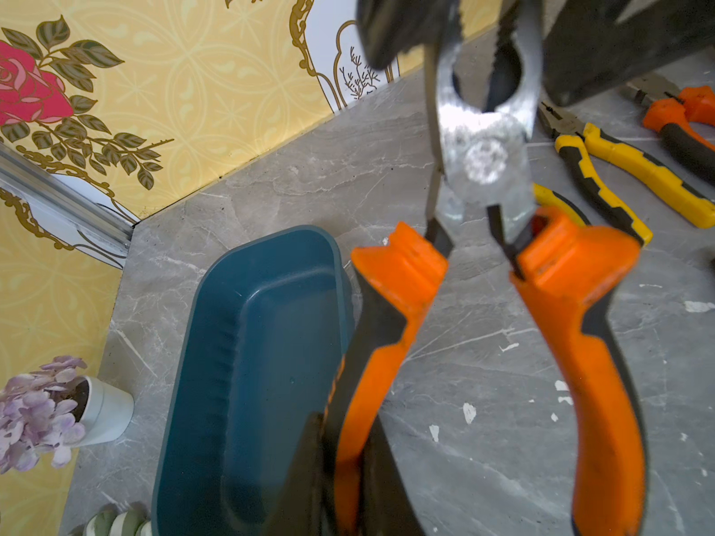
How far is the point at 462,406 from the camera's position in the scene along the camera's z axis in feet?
0.787

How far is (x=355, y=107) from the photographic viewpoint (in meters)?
0.462

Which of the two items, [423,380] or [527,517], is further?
[423,380]

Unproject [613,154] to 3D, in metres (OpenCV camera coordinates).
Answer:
(0.224, -0.094, 0.278)

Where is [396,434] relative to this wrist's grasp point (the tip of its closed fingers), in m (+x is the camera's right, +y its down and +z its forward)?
(0.037, 0.076, 0.149)

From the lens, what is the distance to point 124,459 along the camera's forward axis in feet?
1.049

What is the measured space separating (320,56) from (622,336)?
467 millimetres

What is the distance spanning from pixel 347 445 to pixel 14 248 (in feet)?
1.985

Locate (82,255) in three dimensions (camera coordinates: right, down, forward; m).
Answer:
(-0.486, -0.020, 0.493)

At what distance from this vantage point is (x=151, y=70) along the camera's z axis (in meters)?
0.388

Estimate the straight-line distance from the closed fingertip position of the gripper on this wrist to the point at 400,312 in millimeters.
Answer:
48

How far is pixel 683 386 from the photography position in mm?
207

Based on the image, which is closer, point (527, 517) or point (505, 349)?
point (527, 517)

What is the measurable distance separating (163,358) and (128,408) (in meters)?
0.061

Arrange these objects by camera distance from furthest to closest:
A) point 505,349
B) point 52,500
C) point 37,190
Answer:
point 37,190 > point 52,500 > point 505,349

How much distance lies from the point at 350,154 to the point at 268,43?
18.6 cm

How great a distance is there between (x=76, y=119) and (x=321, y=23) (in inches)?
15.11

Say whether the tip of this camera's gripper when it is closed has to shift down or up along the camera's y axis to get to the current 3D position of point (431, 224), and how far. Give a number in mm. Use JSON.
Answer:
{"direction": "up", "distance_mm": 58}

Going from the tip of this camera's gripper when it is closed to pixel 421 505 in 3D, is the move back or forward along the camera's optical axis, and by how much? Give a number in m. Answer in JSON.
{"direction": "forward", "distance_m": 0.125}

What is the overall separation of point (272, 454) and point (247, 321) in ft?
0.437

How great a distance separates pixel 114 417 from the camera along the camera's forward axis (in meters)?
0.320

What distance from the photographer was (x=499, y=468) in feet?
0.711

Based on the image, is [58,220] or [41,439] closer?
[41,439]

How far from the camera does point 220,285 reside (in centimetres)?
32.2

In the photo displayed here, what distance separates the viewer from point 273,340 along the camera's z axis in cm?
32.0

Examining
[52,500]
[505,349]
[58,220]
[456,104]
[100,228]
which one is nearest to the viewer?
[456,104]

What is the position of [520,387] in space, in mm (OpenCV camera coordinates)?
(120, 82, 233)
